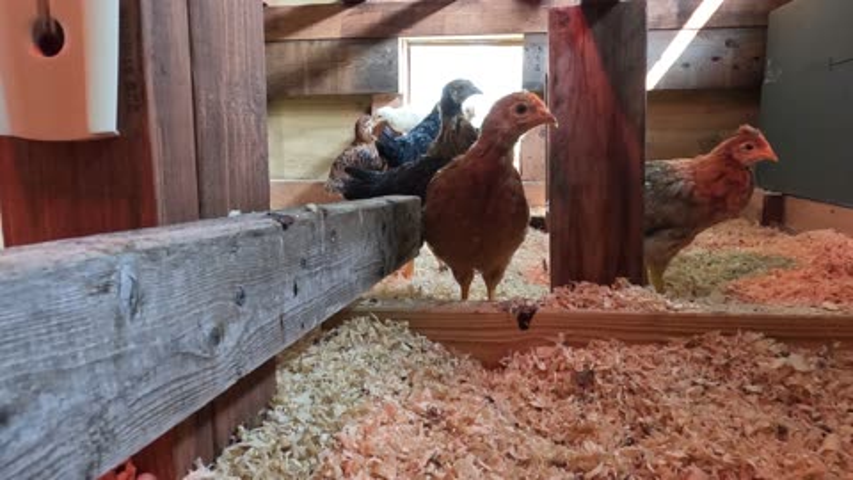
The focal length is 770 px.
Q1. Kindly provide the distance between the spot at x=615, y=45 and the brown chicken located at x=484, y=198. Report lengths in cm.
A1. 21.6 cm.

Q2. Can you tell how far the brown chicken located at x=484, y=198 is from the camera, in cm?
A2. 86.7 cm.

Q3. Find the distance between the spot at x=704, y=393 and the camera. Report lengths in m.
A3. 0.629 m.

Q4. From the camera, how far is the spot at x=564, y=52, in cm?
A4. 83.2 cm.

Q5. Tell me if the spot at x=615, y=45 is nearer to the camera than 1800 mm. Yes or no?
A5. Yes.

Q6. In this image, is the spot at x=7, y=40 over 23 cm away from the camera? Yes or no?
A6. Yes.

